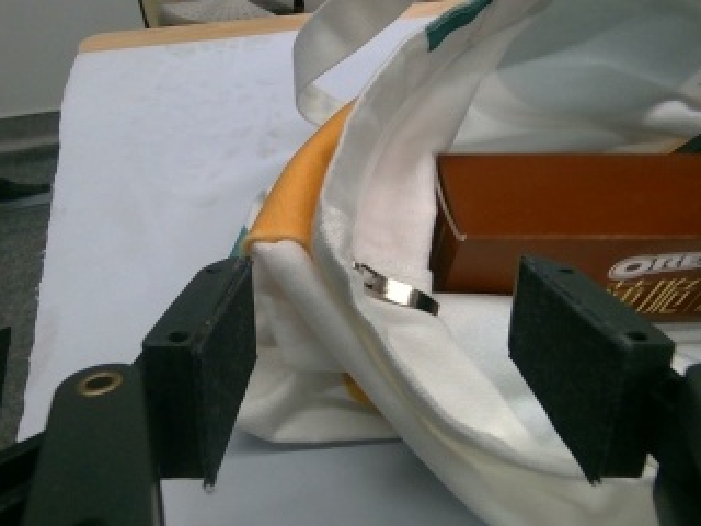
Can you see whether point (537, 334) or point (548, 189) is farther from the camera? point (548, 189)
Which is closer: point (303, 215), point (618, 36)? point (303, 215)
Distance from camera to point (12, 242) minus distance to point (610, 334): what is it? 98cm
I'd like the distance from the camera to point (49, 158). 125cm
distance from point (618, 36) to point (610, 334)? 22cm
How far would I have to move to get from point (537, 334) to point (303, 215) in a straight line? 8cm
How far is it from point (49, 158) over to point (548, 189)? 141cm
